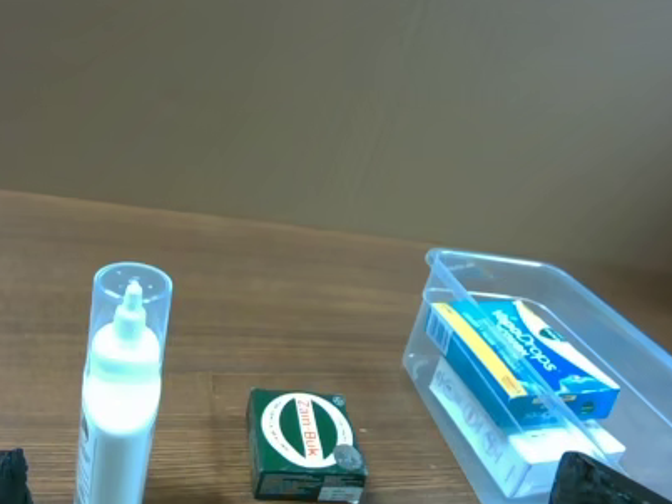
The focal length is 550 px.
What's the camera's distance to the blue box near 495,332? Use m. Answer in a sentence.
That's 0.373 m.

What's the lateral misalignment of the green box near 310,468 relative to the jaws? Use m. Tell me briefly.
0.010 m right, approximately.

Please say if the white bottle near 134,287 is on the left or right of the tool. Tell me briefly.
Left, judging by the image.

On which side, left or right, of the fingers is the blue box near 495,332? Tell me briefly.
Right, as far as I can tell.

How far does the arm still need to advance before the fingertips are even with the green box near 310,468? Use m. Answer in a sentence.
It's 0.155 m.

Along the gripper's forward direction, how far do the fingertips have left to the white bottle near 134,287? Use m. Tell me briefly.
Roughly 0.113 m ahead of the tips.

